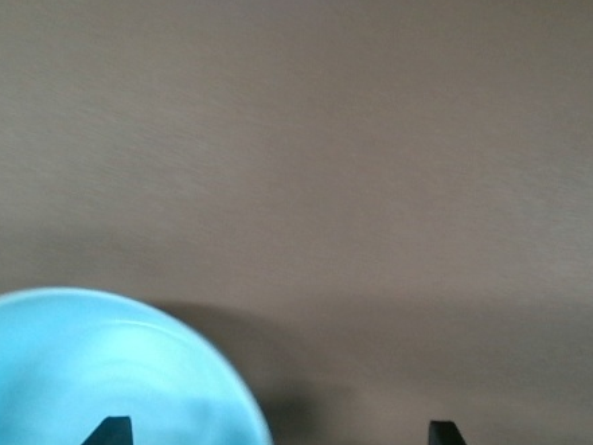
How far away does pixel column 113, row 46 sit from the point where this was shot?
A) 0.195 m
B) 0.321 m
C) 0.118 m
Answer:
A
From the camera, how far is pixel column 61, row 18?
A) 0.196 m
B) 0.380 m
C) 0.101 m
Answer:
A
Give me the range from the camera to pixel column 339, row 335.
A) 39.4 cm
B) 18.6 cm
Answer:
B
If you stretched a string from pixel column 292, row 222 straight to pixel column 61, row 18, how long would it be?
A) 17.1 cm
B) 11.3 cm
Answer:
B
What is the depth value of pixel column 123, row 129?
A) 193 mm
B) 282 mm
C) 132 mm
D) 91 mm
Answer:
A
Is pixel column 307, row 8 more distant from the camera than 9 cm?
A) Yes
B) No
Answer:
A
